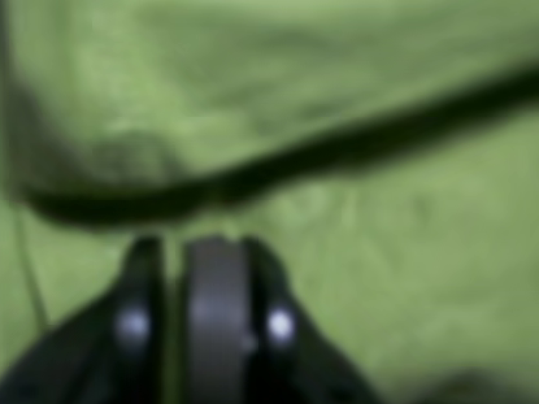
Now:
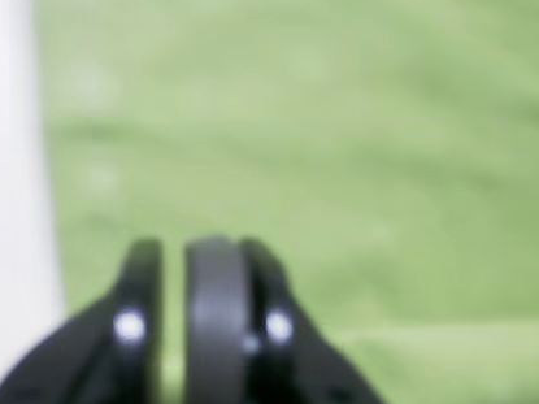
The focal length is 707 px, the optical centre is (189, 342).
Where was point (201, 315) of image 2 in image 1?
moved
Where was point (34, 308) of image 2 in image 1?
out of view
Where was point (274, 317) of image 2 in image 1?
on the gripper
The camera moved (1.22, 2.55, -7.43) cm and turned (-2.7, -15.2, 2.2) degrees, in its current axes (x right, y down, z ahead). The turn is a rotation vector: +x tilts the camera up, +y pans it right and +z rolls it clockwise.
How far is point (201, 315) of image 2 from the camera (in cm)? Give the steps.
Match in image 1: it moved, so can't triangulate
Depth by eye ≈ 9.7 cm
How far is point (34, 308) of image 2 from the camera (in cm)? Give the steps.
Match in image 1: out of view, so can't triangulate
Depth by eye ≈ 18.8 cm
